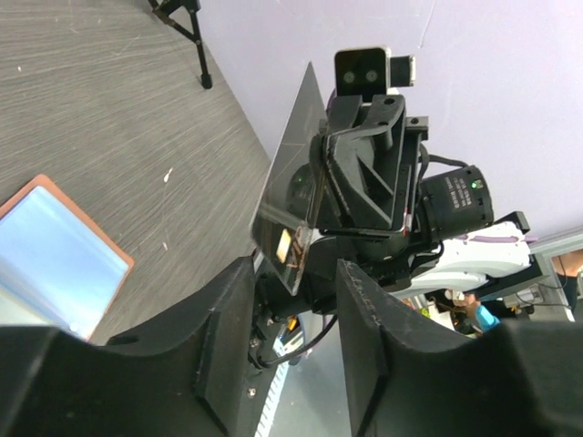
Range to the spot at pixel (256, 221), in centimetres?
About 13.3 centimetres.
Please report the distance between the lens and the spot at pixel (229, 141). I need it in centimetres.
About 60.4 centimetres.
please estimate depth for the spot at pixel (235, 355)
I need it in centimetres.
About 10.9 centimetres.
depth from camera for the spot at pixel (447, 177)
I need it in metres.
About 0.328 metres.
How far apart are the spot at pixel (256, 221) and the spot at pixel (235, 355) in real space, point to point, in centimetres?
About 4.4 centimetres.
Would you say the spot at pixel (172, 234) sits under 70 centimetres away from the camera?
Yes.
